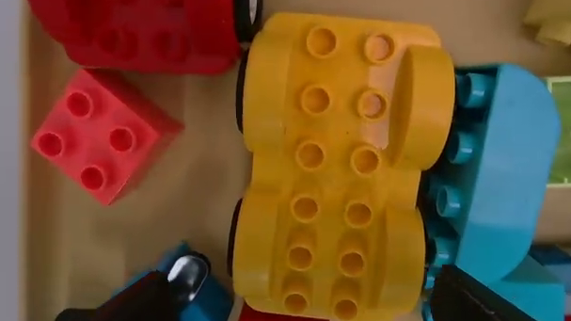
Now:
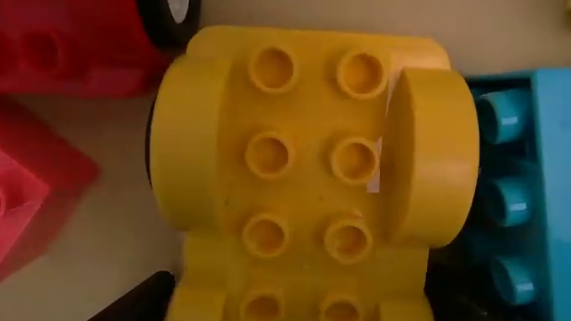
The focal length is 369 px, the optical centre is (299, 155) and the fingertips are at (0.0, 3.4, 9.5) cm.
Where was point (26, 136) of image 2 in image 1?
[138, 100]
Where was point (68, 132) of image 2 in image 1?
[161, 102]
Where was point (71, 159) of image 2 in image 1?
[164, 119]
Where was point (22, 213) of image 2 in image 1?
[140, 151]
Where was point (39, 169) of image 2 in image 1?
[151, 122]
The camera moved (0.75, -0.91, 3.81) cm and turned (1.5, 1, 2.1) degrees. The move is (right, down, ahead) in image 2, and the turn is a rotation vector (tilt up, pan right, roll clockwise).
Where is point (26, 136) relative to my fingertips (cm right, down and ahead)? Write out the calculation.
Match in image 1: (138, 100)
Lens distortion: small
Corrected for the turn = (138, 100) rotated by (-1.5, -1, -2.1) degrees = (129, 116)
Parallax in x = 129 - 26 = 103 px
Pixels from centre = 129 - 299 = -170 px
Depth = (focal length * move right - pixels from centre * move ahead) / parallax = (369 * 0.75 - (-170) * 3.81) / 103 = (276.75 - (-647.7)) / 103 = 924.45 / 103 = 9.0 cm
Right of the camera = (x - centre x) * depth / focal length = (26 - 299) * 9.0 / 369 = -6.7 cm
Down from the camera = (y - centre y) * depth / focal length = (136 - 155) * 9.0 / 369 = -0.5 cm
From the fingertips = (right, down, depth) - fingertips = (-6.7, -0.5, 9.0) - (0.0, 3.4, 9.5) = (-6.7, -3.9, -0.5) cm
Between the fingers? no
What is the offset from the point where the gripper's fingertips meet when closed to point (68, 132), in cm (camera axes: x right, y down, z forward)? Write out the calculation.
Match in image 1: (161, 102)
Lens distortion: small
Corrected for the turn = (161, 102) rotated by (-1.5, -1, -2.1) degrees = (152, 117)
Parallax in x = 152 - 68 = 84 px
Pixels from centre = 152 - 299 = -147 px
Depth = (focal length * move right - pixels from centre * move ahead) / parallax = (369 * 0.75 - (-147) * 3.81) / 84 = (276.75 - (-560.07)) / 84 = 836.82 / 84 = 10.0 cm
Right of the camera = (x - centre x) * depth / focal length = (68 - 299) * 10.0 / 369 = -6.3 cm
Down from the camera = (y - centre y) * depth / focal length = (132 - 155) * 10.0 / 369 = -0.6 cm
From the fingertips = (right, down, depth) - fingertips = (-6.3, -0.6, 10.0) - (0.0, 3.4, 9.5) = (-6.3, -4.0, 0.5) cm
Between the fingers? no
